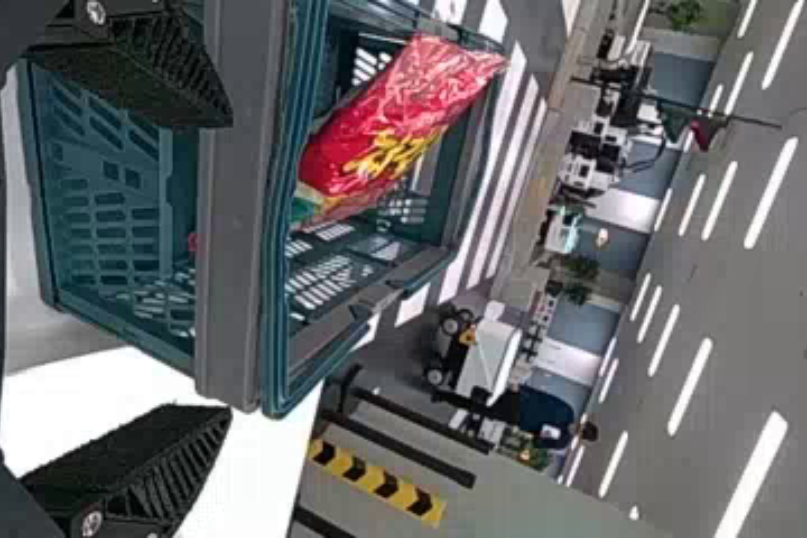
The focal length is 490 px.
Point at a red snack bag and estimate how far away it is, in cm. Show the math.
Location: (382, 131)
Edge pixels: (314, 199), (465, 49)
Size in pixels = sqrt((465 - 314)**2 + (199 - 49)**2) = 213 px
True size ~ 14.1 cm
Distance from the camera = focal length * true size / size in pixels = 490 * 14.1 / 213 = 32.4 cm
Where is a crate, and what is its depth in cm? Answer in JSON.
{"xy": [119, 171], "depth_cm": 23.1}
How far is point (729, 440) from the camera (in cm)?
422.3
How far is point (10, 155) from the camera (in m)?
0.256
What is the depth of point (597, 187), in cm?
937.4
